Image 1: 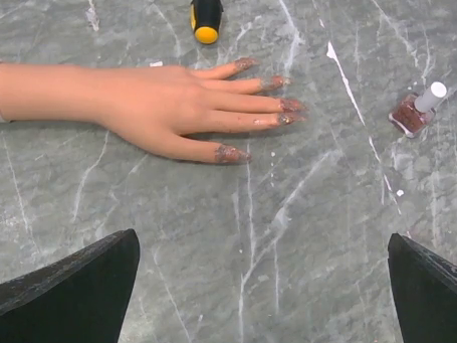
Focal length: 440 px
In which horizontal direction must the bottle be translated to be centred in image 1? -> left
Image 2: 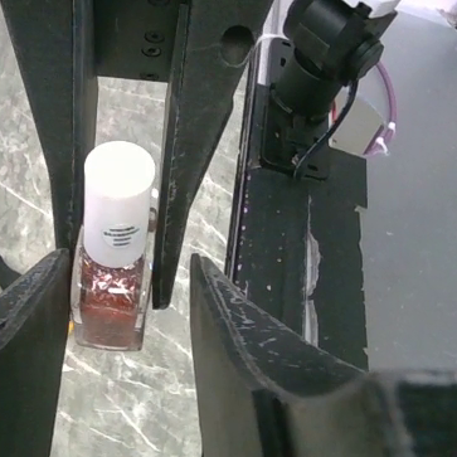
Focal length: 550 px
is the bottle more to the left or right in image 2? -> left
